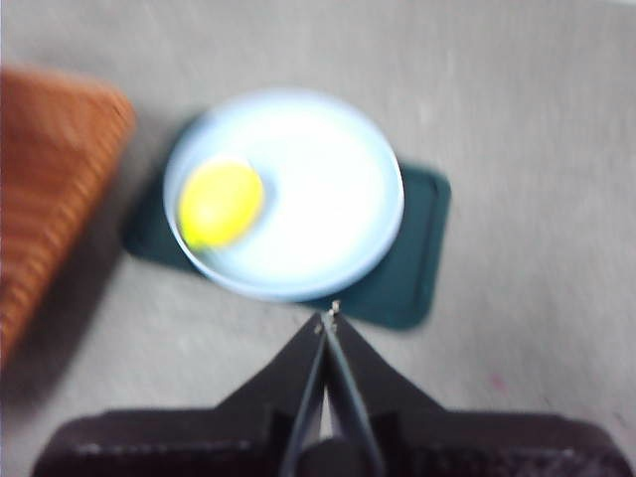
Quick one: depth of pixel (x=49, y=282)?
approximately 36.4 cm
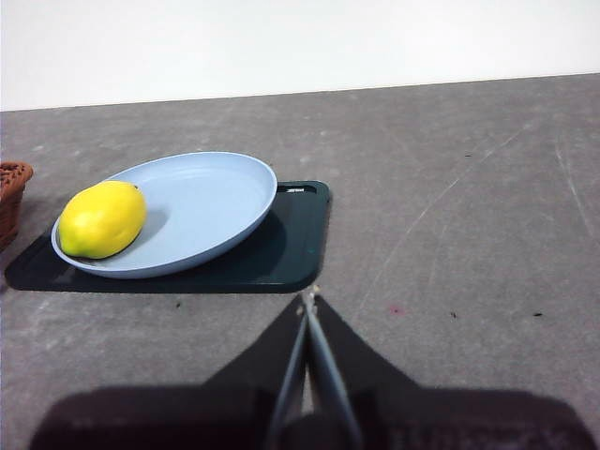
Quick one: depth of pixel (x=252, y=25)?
approximately 69.7 cm
